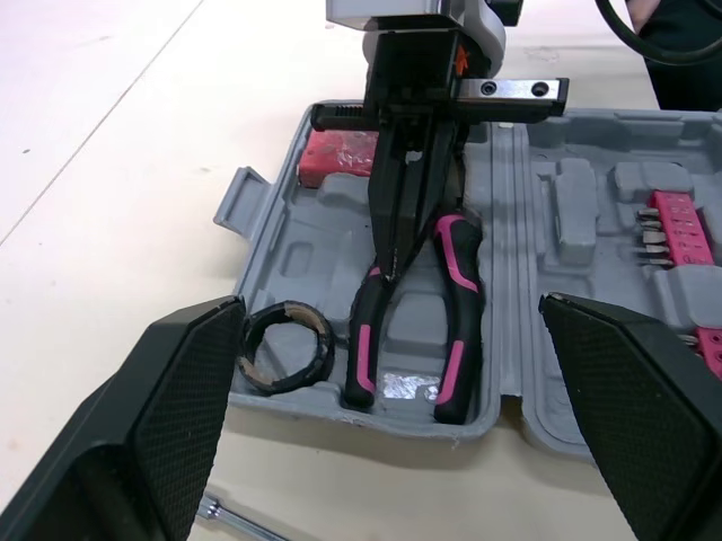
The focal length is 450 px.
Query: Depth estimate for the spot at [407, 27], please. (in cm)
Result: 15.4 cm or so.
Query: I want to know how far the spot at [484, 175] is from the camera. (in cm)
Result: Estimated at 23.1 cm.
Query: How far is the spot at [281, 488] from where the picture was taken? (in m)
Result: Around 0.184 m.
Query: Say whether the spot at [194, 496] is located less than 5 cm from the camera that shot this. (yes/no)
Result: No.
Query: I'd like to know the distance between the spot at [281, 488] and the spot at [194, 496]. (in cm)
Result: They're about 12.2 cm apart.
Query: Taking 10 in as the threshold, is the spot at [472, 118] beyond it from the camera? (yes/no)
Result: No.
